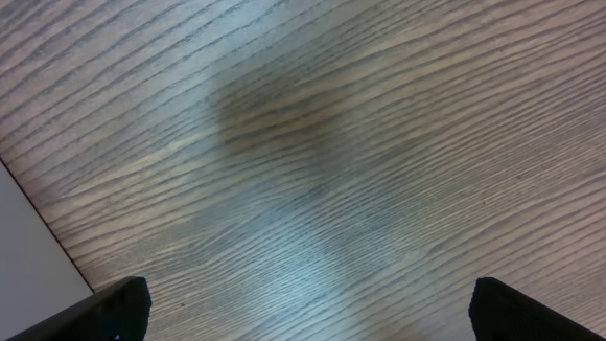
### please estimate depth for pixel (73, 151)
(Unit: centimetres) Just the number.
22.5

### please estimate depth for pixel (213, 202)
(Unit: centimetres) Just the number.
24.6

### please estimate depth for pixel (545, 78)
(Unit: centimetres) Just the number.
24.3

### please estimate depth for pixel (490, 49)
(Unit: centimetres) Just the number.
23.2

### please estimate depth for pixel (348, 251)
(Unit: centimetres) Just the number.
27.1

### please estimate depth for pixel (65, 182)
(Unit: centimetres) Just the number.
23.1

